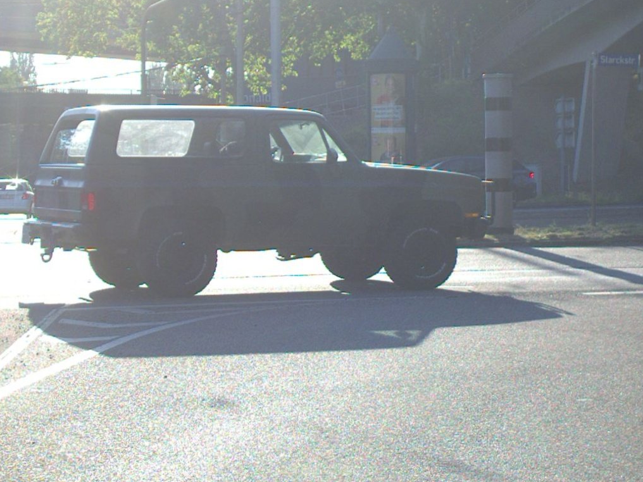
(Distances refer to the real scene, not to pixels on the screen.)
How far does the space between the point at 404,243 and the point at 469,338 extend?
5246mm

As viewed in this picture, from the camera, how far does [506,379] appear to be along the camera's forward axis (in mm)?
14599

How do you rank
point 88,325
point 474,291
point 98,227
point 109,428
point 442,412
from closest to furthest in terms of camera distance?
point 109,428 → point 442,412 → point 88,325 → point 98,227 → point 474,291

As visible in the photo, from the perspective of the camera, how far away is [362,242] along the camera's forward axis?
2262 cm

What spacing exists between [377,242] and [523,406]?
9578 millimetres

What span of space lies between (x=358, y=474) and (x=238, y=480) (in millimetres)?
623

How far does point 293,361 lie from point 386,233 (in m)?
7.00

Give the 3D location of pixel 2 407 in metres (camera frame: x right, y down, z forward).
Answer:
(-1.89, 0.98, 12.80)

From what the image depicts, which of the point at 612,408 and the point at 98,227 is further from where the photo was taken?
the point at 98,227

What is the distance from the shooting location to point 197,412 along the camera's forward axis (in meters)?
12.6

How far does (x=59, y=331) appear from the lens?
707 inches

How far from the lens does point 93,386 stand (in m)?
13.9

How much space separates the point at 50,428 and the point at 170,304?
902 cm

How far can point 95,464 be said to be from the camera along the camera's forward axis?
10540 millimetres

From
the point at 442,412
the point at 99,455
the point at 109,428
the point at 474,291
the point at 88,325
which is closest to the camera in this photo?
the point at 99,455

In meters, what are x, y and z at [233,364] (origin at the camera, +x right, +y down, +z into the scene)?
(-0.62, 0.86, 15.28)

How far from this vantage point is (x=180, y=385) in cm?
1396

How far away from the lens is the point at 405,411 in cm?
1277

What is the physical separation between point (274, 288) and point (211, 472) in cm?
1283

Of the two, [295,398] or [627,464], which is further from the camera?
[295,398]

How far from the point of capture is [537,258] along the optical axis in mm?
28519

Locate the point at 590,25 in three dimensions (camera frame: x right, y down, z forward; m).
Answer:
(8.85, -7.05, 71.54)

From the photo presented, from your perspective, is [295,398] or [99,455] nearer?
[99,455]
